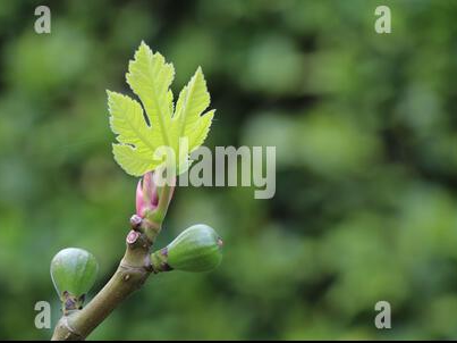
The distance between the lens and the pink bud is 46.9 centimetres.
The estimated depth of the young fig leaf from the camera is 46.7 centimetres.
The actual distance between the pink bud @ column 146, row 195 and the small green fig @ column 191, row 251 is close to 2.9 centimetres.
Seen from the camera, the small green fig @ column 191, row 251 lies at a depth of 48.1 centimetres.
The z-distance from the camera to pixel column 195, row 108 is 47.3 centimetres.
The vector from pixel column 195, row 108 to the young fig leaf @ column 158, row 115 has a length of 1.5 centimetres.
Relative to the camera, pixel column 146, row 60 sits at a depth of 45.8 centimetres.
